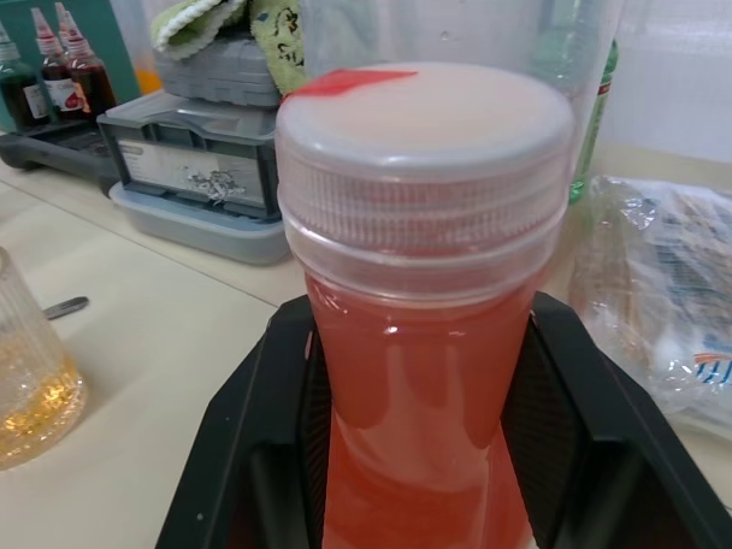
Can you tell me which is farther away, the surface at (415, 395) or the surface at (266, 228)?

The surface at (266, 228).

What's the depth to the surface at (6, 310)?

204 mm.

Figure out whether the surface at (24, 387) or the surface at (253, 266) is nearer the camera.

The surface at (24, 387).

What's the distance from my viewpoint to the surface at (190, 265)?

361 mm.

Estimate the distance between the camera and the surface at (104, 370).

278 mm.

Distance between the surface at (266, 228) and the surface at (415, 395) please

286 mm.

